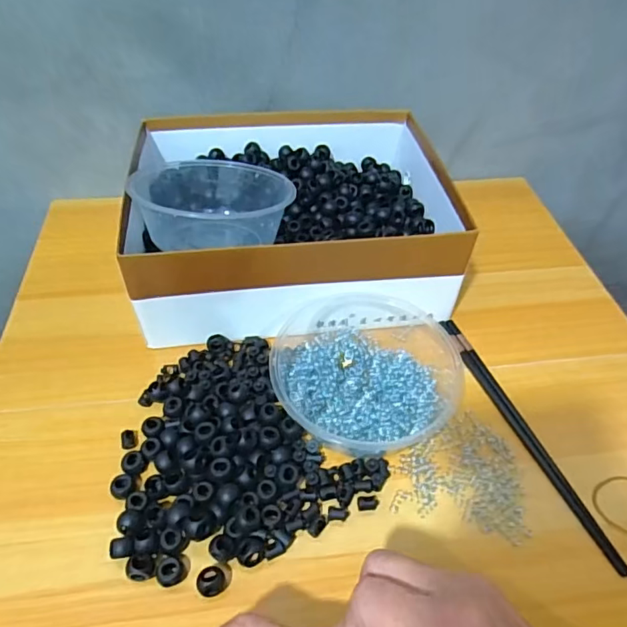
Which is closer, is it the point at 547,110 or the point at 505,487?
the point at 505,487

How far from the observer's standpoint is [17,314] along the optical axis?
48.8 cm

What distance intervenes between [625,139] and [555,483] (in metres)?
0.510

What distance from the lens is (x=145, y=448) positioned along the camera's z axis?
38.4 centimetres

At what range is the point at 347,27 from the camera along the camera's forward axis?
518 millimetres

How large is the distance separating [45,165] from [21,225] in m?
0.090

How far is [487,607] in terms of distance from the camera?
0.704 ft

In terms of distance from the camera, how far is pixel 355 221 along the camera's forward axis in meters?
0.521

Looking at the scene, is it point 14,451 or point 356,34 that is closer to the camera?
point 14,451

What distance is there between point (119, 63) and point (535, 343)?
497 millimetres

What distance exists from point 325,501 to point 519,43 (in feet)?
1.675

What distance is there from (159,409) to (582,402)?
36.0 centimetres

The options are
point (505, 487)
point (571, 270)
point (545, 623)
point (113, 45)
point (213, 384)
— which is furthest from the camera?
point (571, 270)

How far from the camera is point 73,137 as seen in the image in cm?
56.3

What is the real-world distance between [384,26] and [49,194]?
1.394 feet

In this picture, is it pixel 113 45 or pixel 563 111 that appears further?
pixel 563 111

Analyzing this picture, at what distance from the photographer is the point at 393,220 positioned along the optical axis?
1.726 ft

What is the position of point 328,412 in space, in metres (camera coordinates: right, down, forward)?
(0.011, 0.075, 0.384)

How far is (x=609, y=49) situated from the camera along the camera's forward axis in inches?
22.42

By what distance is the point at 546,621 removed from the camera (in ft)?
1.050

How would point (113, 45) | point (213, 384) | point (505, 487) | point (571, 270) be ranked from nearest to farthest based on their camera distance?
point (505, 487) → point (213, 384) → point (113, 45) → point (571, 270)

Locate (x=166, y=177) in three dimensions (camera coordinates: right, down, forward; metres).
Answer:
(-0.155, -0.144, 0.534)

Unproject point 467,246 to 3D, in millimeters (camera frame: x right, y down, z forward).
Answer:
(132, -57, 434)
